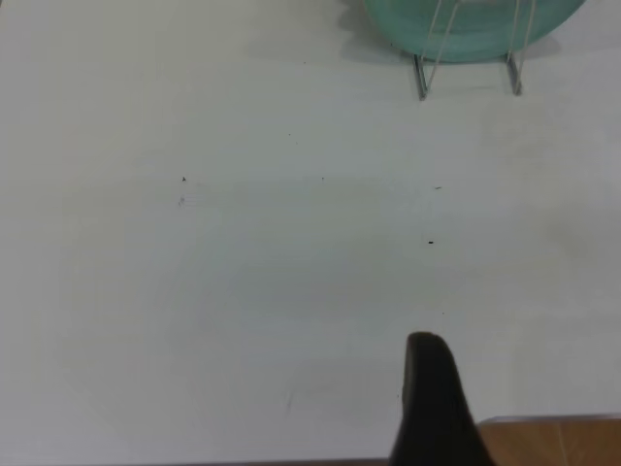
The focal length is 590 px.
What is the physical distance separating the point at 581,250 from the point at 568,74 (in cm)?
17.5

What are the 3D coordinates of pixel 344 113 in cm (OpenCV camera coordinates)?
(2.4, -11.2, 52.4)

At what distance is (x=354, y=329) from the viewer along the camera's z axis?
0.44 meters

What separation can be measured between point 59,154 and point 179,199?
11.7 centimetres

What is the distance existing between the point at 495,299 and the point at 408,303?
0.209ft

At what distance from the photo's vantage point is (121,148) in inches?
20.26

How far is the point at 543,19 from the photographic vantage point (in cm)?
51.2

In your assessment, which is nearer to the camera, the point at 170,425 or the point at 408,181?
the point at 170,425

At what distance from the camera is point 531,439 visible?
40.1cm

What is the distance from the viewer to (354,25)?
0.57 meters

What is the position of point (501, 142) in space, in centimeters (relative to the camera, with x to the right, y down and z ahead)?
(15.6, -8.3, 50.5)

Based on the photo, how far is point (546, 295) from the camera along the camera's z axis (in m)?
0.44

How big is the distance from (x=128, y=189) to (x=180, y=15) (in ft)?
0.65

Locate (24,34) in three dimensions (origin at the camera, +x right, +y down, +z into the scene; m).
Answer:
(-0.280, -0.197, 0.575)

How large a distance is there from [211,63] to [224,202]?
0.491 feet

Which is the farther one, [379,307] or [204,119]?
[204,119]

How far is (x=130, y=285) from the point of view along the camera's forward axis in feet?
1.50

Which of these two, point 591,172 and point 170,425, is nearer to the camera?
point 170,425

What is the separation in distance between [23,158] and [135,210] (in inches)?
4.53

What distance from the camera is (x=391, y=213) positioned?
479 mm

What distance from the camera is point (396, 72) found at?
0.54 meters
